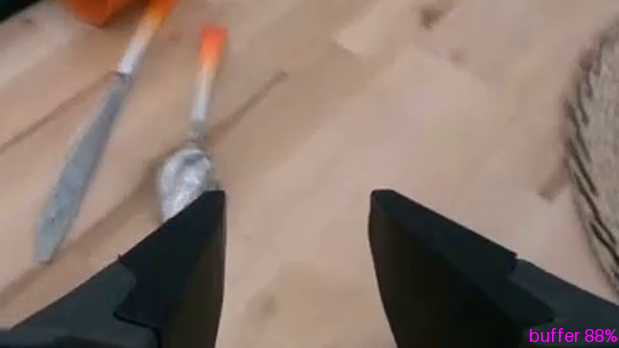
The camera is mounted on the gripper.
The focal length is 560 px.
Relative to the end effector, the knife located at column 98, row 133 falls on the left.
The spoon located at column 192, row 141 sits thirty-four centimetres from the camera.
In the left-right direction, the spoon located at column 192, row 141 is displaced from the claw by four centimetres to the left.
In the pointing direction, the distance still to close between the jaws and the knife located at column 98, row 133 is twenty-three centimetres.
